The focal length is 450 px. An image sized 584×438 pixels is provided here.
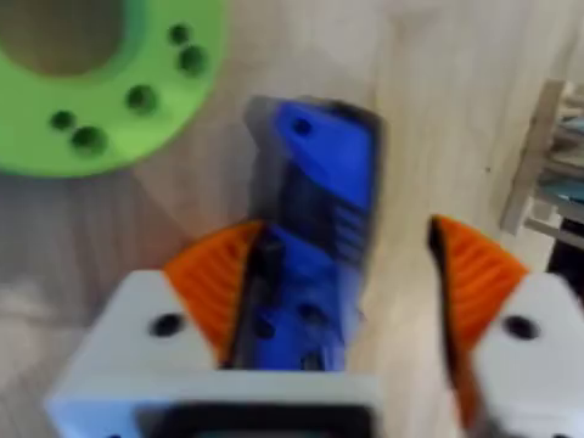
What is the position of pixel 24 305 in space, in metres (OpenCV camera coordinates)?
(-0.091, 0.030, 0.161)

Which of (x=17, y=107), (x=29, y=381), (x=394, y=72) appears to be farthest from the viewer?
(x=394, y=72)

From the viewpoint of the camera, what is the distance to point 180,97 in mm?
143

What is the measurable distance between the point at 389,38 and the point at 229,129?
0.310ft

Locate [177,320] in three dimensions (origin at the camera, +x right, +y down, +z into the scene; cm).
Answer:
(-4.2, 3.7, 16.7)

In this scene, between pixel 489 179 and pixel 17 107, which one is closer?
pixel 17 107

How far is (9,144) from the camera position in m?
0.12

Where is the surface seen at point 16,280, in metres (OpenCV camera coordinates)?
(-0.091, 0.020, 0.156)

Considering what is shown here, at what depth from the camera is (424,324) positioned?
35.1 centimetres

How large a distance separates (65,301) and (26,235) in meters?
0.03

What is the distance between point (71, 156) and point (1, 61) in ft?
0.09

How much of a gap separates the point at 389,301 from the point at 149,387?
203 millimetres

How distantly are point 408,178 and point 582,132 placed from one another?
149mm

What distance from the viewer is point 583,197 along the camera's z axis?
1.001 feet

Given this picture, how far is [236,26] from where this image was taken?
16.5cm

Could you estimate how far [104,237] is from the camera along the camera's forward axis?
168mm

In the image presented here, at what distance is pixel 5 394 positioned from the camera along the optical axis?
0.17m

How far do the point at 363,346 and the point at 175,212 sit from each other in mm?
181

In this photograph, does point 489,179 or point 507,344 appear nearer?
point 507,344

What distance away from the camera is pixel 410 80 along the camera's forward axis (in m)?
0.23

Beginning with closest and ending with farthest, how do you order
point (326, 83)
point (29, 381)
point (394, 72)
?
point (29, 381) → point (326, 83) → point (394, 72)

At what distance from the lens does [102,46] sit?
138mm

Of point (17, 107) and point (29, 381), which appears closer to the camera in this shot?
point (17, 107)
